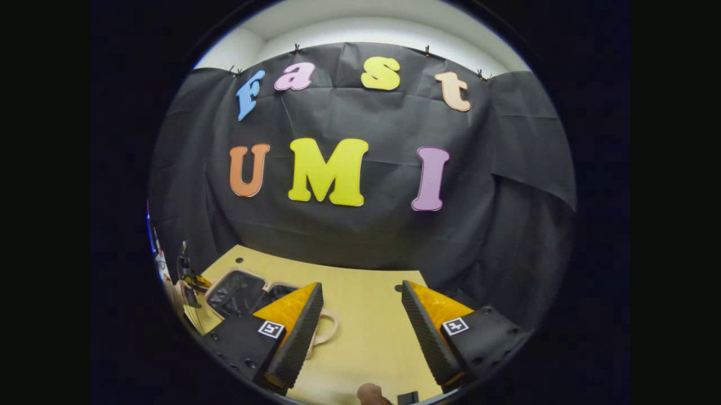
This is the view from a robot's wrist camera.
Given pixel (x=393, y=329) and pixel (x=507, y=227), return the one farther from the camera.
Pixel (x=507, y=227)
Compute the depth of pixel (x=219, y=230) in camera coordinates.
88.9 centimeters
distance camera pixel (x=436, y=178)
71.4 centimeters
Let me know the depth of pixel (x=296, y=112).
68.9 centimeters
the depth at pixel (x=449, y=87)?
64.9 centimeters
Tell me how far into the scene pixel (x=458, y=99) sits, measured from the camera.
66.4 centimeters
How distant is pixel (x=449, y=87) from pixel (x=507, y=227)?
89.7 centimeters
